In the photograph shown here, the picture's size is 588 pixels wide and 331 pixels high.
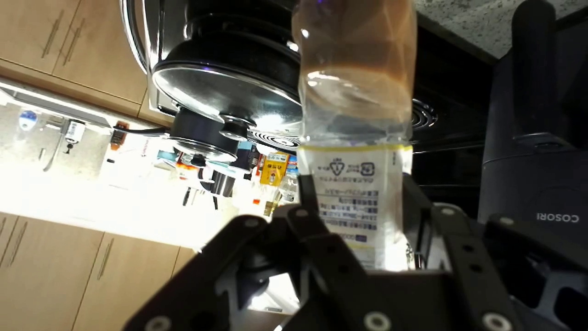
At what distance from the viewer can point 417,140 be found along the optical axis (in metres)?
0.657

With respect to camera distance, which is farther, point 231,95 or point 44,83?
point 44,83

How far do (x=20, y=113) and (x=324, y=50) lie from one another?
8.406 ft

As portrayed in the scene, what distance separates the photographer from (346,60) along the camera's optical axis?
157 mm

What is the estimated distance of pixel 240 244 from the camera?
0.346 ft

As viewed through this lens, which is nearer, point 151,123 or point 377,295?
point 377,295

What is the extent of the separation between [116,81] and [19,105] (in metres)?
0.738

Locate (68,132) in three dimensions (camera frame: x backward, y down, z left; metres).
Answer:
(-2.114, -0.211, 1.424)

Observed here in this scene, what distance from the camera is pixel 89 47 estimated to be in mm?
1753

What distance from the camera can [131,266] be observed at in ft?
6.613

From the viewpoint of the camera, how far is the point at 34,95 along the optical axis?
169.8cm

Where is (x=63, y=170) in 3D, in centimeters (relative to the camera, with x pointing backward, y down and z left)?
(-209.4, 2.5, 144.4)

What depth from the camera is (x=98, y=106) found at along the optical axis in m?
1.749

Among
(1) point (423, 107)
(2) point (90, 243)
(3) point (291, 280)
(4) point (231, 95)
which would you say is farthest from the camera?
(2) point (90, 243)

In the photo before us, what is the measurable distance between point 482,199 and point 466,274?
34.2cm

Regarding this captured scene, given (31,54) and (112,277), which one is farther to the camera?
(112,277)

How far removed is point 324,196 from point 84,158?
2.421m

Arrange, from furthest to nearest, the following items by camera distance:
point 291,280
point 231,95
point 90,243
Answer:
point 90,243
point 231,95
point 291,280

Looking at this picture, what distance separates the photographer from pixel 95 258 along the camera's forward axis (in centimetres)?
195.8

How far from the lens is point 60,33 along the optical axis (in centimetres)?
169.9

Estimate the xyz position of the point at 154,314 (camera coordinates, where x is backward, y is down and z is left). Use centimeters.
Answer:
(-7.9, 3.5, 3.3)

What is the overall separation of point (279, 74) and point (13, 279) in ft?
7.094

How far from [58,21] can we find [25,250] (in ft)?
4.052
